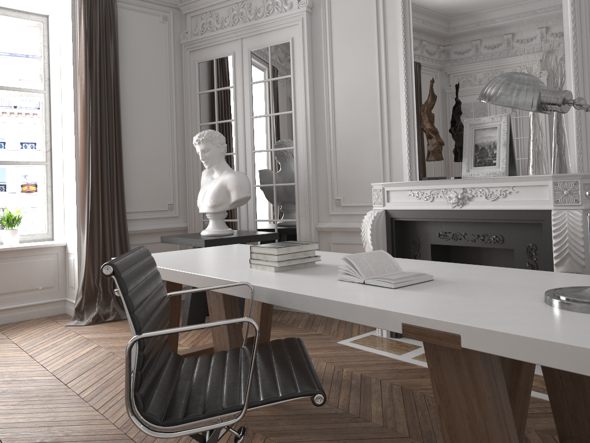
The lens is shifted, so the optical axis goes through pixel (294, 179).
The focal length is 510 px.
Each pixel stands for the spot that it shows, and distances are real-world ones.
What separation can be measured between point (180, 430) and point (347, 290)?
2.28 feet

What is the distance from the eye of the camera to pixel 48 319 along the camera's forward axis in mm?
4716

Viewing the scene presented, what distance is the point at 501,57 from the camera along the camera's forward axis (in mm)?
3487

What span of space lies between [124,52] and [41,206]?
3754mm

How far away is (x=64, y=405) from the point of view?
2718 mm

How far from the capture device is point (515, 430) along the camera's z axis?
1337 millimetres

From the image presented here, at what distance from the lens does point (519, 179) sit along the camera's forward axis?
3.00 meters

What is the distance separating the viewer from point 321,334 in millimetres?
3910

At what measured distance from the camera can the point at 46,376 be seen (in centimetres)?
319

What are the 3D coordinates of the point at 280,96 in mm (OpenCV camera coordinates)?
(-138, -782, 4778)

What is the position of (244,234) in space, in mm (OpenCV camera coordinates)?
(-434, 468, 4388)

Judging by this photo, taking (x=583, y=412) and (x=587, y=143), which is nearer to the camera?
(x=583, y=412)

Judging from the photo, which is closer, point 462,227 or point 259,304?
point 259,304

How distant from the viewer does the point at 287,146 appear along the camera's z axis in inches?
186

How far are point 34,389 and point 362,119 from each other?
10.0 ft

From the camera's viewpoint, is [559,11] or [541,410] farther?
[559,11]

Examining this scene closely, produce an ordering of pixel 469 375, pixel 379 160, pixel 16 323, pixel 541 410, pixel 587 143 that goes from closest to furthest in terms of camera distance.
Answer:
pixel 469 375
pixel 541 410
pixel 587 143
pixel 379 160
pixel 16 323

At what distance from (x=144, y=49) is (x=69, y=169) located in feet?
4.73

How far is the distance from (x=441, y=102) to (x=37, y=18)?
13.5 ft

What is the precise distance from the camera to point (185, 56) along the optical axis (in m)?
5.43

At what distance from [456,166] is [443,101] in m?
0.51

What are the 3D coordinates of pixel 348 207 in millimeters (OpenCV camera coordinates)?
(465, 238, 4446)

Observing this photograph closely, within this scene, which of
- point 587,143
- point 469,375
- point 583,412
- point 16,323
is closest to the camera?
point 469,375
